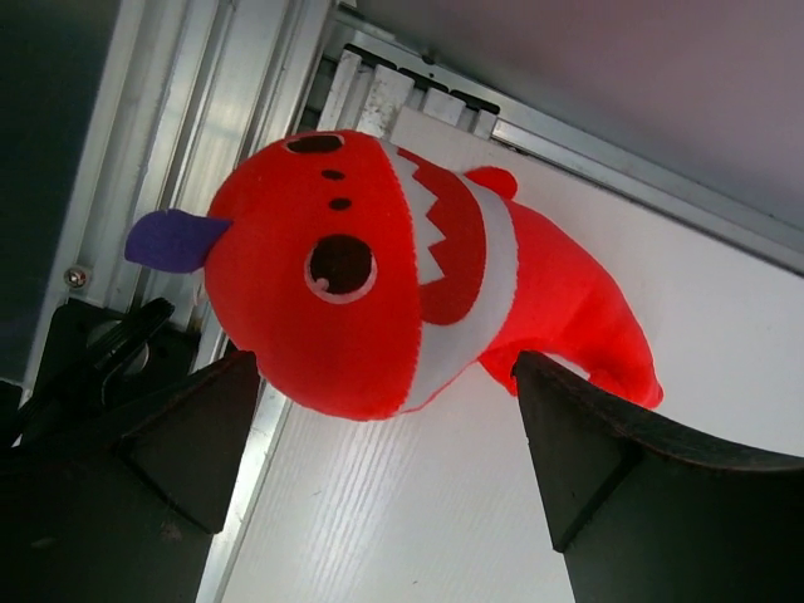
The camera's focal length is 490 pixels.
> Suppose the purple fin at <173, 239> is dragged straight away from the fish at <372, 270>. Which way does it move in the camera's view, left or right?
left
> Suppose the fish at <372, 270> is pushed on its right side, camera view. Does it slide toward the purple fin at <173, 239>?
yes
